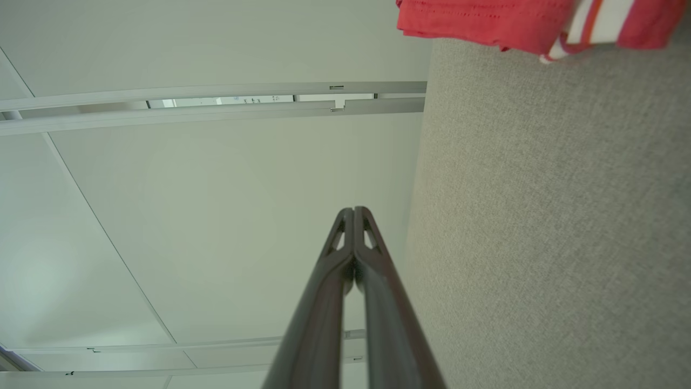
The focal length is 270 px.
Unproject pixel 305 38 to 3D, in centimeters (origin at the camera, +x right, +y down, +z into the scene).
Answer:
(-9.3, -35.4, 60.8)

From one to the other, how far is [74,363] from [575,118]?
5.950ft

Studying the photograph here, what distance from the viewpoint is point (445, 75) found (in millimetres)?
299

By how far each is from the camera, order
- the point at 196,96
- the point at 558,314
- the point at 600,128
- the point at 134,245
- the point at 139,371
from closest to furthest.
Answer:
the point at 600,128 → the point at 558,314 → the point at 196,96 → the point at 134,245 → the point at 139,371

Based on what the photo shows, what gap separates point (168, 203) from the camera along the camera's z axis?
2.609 feet

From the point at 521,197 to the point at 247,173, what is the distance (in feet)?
2.339

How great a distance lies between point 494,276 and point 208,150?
731 mm

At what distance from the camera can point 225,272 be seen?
3.118ft

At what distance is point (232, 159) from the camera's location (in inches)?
29.19

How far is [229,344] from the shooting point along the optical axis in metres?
1.179

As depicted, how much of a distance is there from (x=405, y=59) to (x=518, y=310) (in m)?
0.607

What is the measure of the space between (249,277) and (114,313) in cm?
58.4

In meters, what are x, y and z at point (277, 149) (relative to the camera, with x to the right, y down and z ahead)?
(-0.188, -0.118, 0.740)

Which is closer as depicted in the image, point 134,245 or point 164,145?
point 164,145

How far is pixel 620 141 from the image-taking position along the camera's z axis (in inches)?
4.62

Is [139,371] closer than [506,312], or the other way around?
[506,312]

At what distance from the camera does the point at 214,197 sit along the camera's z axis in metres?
0.797

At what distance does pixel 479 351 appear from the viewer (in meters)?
0.243

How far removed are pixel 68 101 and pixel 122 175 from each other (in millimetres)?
218

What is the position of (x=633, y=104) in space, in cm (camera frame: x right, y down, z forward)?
(12.5, -3.9, 11.0)

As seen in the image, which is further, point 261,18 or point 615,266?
point 261,18

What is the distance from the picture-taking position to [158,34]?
1.913 feet

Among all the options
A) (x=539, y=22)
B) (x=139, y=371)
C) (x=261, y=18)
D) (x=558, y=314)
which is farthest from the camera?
(x=139, y=371)
